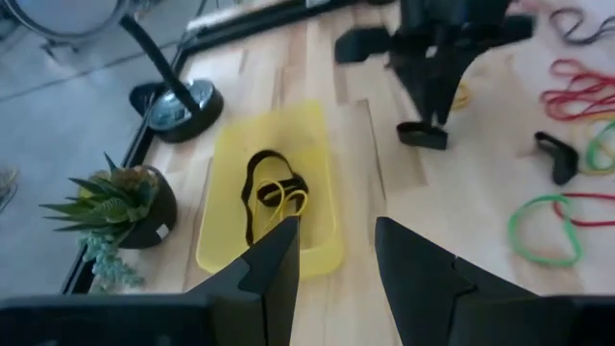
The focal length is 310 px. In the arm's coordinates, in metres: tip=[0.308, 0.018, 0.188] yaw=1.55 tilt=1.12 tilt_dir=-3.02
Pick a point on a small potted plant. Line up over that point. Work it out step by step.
Small potted plant: at (122, 215)
Spot straight below the gripper: below the picture
Offset right in the picture ≈ -0.231 m
Offset up in the picture ≈ 0.117 m
Picture right, in the arm's axes = (cos(yaw), sin(yaw)) = (cos(1.55), sin(1.55)) = (0.021, 1.000)
Picture up, in the arm's axes = (-sin(yaw), cos(yaw)) = (-1.000, 0.021)
Move = offset right * picture right + offset up * picture up = -0.231 * (0.021, 1.000) + 0.117 * (-1.000, 0.021) = (-0.122, -0.229) m
Target = tip + move = (0.308, 0.018) + (-0.122, -0.229) = (0.186, -0.211) m
Distance to move = sqrt((-0.122)^2 + (-0.229)^2) = 0.259 m
Lined up before moving (within 0.02 m)? 0.259 >= 0.02, so no
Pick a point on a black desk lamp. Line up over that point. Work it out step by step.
Black desk lamp: at (69, 20)
Spot straight below the gripper: below the picture
Offset right in the picture ≈ -0.261 m
Offset up in the picture ≈ 0.278 m
Picture right, in the arm's axes = (cos(yaw), sin(yaw)) = (cos(1.55), sin(1.55)) = (0.021, 1.000)
Picture up, in the arm's axes = (-sin(yaw), cos(yaw)) = (-1.000, 0.021)
Move = offset right * picture right + offset up * picture up = -0.261 * (0.021, 1.000) + 0.278 * (-1.000, 0.021) = (-0.283, -0.255) m
Target = tip + move = (0.308, 0.018) + (-0.283, -0.255) = (0.025, -0.237) m
Distance to move = sqrt((-0.283)^2 + (-0.255)^2) = 0.381 m
Lined up before moving (within 0.02 m)? 0.381 >= 0.02, so no
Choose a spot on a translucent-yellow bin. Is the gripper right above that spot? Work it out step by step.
Translucent-yellow bin: at (286, 130)
Spot straight below the gripper: below the picture
Offset right in the picture ≈ -0.082 m
Offset up in the picture ≈ 0.245 m
Picture right, in the arm's axes = (cos(yaw), sin(yaw)) = (cos(1.55), sin(1.55)) = (0.021, 1.000)
Picture up, in the arm's axes = (-sin(yaw), cos(yaw)) = (-1.000, 0.021)
Move = offset right * picture right + offset up * picture up = -0.082 * (0.021, 1.000) + 0.245 * (-1.000, 0.021) = (-0.247, -0.077) m
Target = tip + move = (0.308, 0.018) + (-0.247, -0.077) = (0.061, -0.059) m
Distance to move = sqrt((-0.247)^2 + (-0.077)^2) = 0.259 m
Lined up (within 0.02 m)? 0.259 >= 0.02, so no
